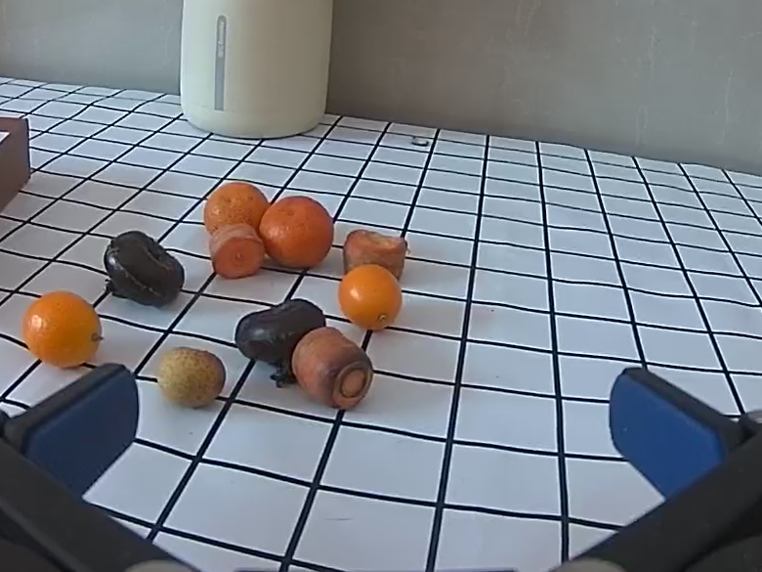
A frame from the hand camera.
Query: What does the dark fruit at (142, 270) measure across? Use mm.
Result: Close to 43 mm.
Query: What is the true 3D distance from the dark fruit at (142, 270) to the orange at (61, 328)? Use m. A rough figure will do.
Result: About 0.06 m apart.
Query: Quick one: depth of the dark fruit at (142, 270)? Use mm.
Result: Roughly 352 mm.
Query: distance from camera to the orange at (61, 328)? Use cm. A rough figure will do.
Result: Maybe 30 cm.
